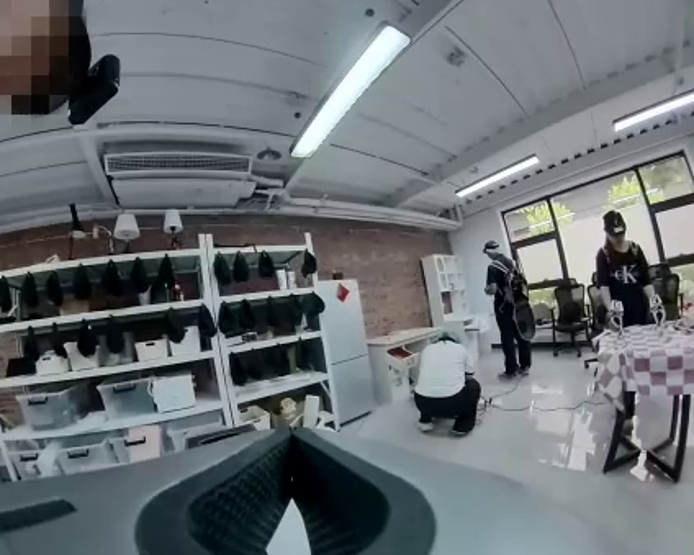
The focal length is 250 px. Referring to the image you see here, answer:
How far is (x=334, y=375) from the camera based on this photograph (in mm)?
2518

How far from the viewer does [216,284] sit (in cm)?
194.9

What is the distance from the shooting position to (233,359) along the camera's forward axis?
1870 mm

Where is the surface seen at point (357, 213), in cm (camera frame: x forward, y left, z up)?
(378.9, -17.3, 96.6)

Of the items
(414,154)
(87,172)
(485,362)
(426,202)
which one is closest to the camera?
(87,172)

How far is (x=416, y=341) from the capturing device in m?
3.732

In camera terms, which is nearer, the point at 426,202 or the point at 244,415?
the point at 244,415

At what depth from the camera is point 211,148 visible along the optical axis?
2.188 m

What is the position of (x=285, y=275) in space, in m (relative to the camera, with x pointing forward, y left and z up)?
(2.411, 0.605, 0.024)

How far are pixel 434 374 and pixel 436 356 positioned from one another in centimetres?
16.7

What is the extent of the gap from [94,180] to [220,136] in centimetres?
150.2

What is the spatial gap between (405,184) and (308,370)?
127.93 inches

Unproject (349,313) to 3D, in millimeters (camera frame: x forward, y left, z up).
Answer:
(2794, -34, -404)

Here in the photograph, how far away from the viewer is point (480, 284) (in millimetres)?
5105

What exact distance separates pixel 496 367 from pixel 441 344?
2.324 metres

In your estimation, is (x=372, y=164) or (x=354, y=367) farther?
(x=372, y=164)

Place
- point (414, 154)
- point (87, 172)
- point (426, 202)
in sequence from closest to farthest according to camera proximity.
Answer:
point (87, 172)
point (414, 154)
point (426, 202)

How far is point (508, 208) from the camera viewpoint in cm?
471.0

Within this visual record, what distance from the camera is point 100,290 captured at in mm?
1453

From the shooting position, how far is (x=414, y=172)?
11.922 ft

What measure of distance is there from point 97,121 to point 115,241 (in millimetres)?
1094

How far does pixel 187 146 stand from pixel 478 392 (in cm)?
364.5

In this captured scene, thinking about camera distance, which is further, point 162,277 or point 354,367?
point 354,367
